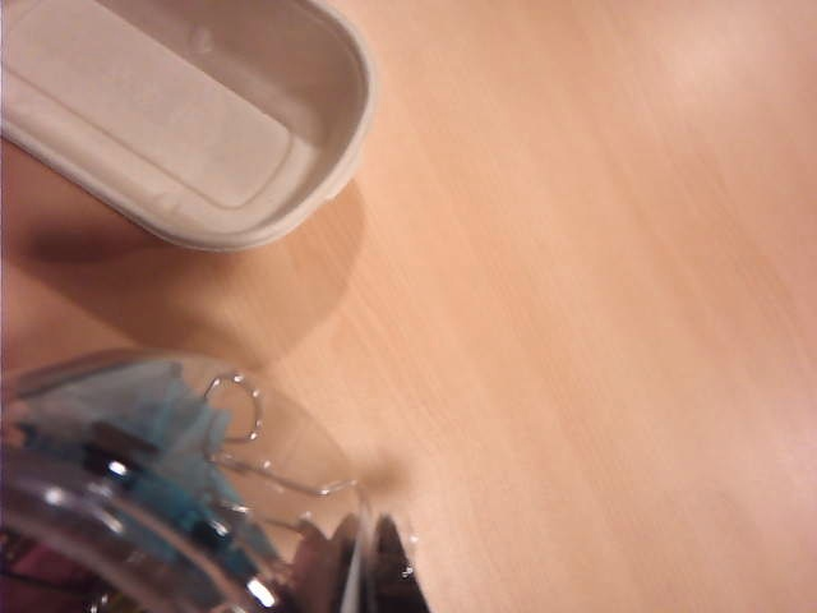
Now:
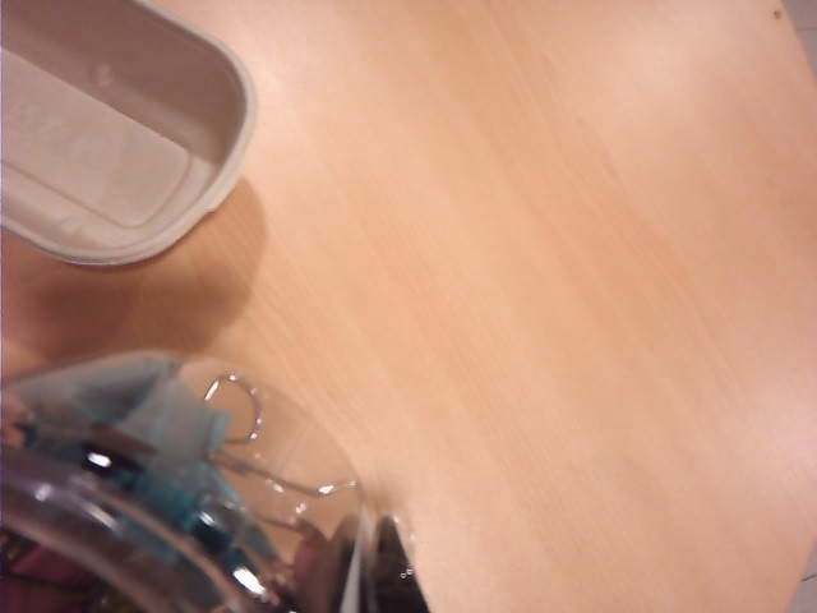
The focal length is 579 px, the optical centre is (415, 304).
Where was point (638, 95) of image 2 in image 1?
[751, 103]
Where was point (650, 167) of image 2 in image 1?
[759, 182]
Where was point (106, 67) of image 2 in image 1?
[207, 33]
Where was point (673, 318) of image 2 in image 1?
[773, 345]
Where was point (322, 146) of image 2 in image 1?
[426, 135]
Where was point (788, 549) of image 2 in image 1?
out of view
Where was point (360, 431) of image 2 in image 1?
[452, 441]
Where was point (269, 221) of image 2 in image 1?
[369, 212]
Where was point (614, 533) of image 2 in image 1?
[701, 565]
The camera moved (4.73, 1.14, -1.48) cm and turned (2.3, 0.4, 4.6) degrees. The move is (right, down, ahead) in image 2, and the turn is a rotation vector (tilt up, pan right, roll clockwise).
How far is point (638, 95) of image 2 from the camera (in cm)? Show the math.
In image 1: (751, 103)
Lens distortion: small
With the camera's turn undone = (751, 103) rotated by (-2.3, -0.4, -4.6) degrees = (725, 104)
Shift in x = 725 − 638 = 87 px
Pixels from centre = 725 − 415 = 310 px
Depth = (focal length × move right − pixels from centre × move ahead) / shift = (579 × 4.73 − 310 × (-1.48)) / 87 = (2738.67 − (-458.8)) / 87 = 3197.47 / 87 = 36.8 cm
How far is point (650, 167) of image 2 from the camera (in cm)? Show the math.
In image 1: (759, 182)
Lens distortion: small
With the camera's turn undone = (759, 182) rotated by (-2.3, -0.4, -4.6) degrees = (741, 180)
Shift in x = 741 − 650 = 91 px
Pixels from centre = 741 − 415 = 326 px
Depth = (focal length × move right − pixels from centre × move ahead) / shift = (579 × 4.73 − 326 × (-1.48)) / 91 = (2738.67 − (-482.48)) / 91 = 3221.15 / 91 = 35.4 cm
